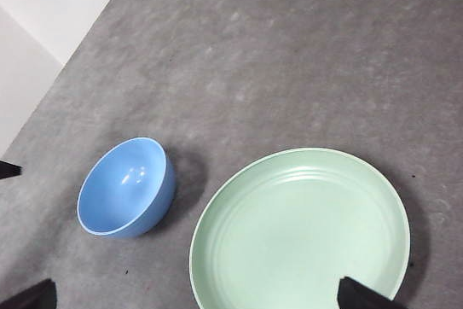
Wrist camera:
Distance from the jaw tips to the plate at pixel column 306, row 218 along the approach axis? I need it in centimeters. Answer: around 23.4 cm
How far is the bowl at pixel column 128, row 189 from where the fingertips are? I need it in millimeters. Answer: around 407 mm
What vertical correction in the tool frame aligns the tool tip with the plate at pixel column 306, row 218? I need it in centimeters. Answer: down 8.0 cm
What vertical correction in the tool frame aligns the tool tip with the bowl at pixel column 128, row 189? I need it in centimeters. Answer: down 10.5 cm
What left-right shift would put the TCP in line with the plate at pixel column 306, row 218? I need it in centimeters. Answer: right 10.5 cm
